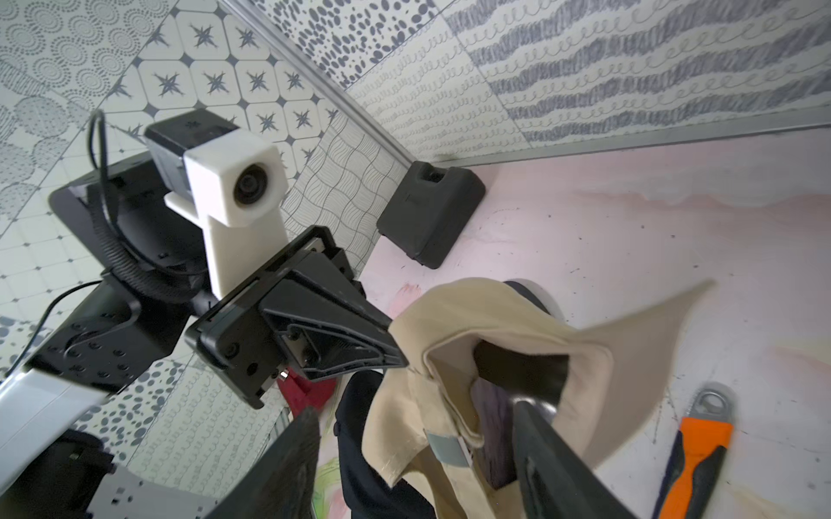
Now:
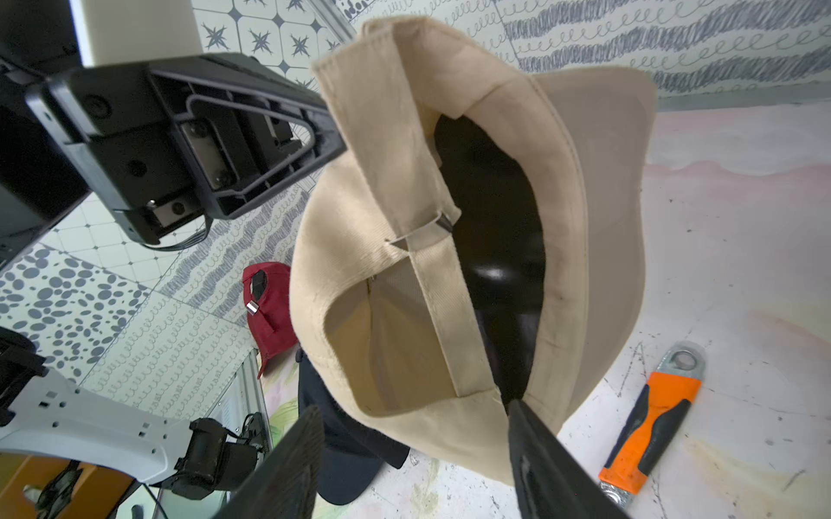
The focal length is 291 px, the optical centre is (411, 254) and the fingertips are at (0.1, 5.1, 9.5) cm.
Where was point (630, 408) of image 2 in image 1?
[667, 456]
